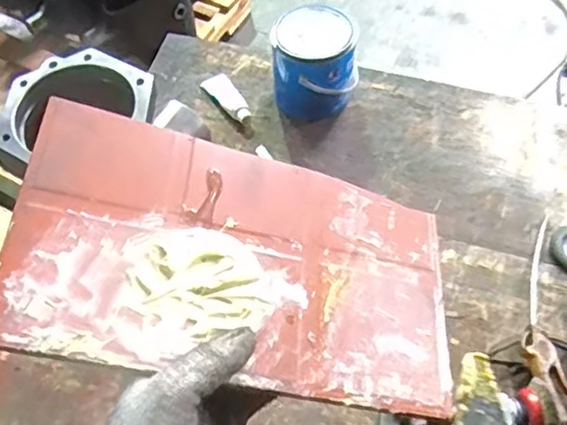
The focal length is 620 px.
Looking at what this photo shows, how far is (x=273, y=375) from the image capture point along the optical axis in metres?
0.387

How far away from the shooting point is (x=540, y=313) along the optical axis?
1030mm

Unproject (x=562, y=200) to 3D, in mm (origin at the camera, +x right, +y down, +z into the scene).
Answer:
(496, -20, 1155)

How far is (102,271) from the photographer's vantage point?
38.3cm

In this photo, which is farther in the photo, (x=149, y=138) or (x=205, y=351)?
(x=149, y=138)

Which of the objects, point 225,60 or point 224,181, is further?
point 225,60

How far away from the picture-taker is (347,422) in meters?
0.936

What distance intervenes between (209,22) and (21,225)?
5.605ft

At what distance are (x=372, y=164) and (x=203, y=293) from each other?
826 mm

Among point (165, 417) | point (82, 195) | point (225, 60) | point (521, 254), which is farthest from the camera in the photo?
point (225, 60)

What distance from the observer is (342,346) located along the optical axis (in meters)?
0.411

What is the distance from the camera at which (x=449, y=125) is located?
1.228 metres

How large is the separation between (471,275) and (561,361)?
18.5 cm

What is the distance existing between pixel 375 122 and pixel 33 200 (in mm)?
921

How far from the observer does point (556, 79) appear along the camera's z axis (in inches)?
79.00

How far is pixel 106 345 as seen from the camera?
36.2 cm

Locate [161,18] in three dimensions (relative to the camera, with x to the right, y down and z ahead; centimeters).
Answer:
(-32.1, -50.9, 162.5)

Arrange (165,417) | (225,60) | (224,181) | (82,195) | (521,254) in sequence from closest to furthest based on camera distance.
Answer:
(165,417) → (82,195) → (224,181) → (521,254) → (225,60)

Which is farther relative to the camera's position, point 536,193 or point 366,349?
point 536,193

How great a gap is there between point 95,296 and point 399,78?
1.023 meters

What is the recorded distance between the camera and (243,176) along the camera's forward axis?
17.60 inches

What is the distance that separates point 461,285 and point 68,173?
801mm

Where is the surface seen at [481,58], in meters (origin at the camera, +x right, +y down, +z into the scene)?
(0.622, -0.486, 2.025)
